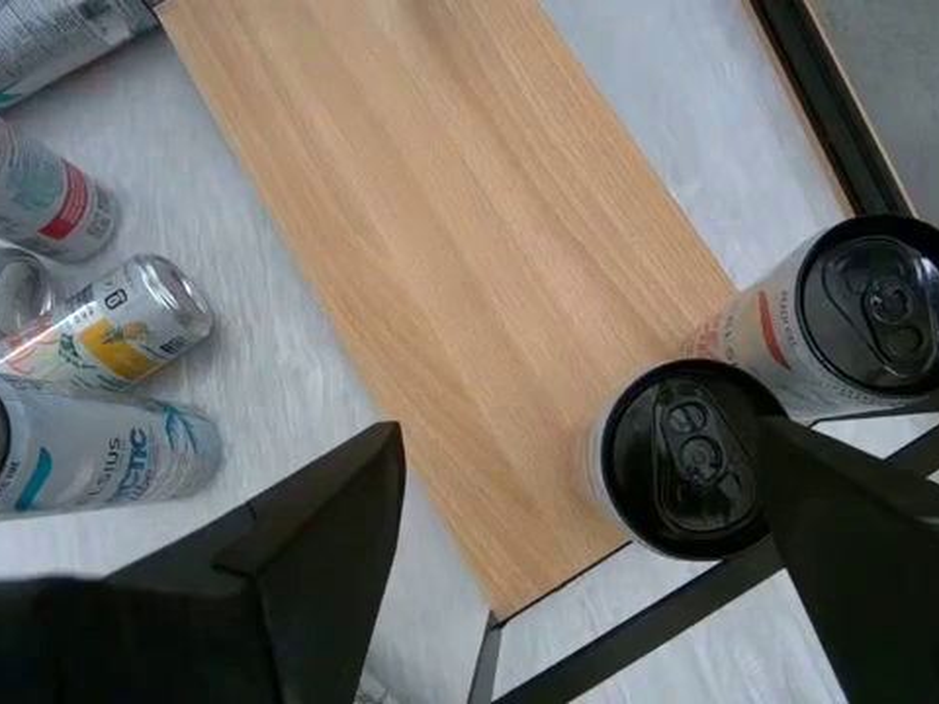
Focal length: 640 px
If the end effector travels 40cm straight along where it's pointed, does it stop short of the light wooden board at (464, 255)? -> Nope
Checking alignment with the light wooden board at (464, 255): does the arm go left or right? Reply in plain English. -> The light wooden board at (464, 255) lies to the gripper's left.
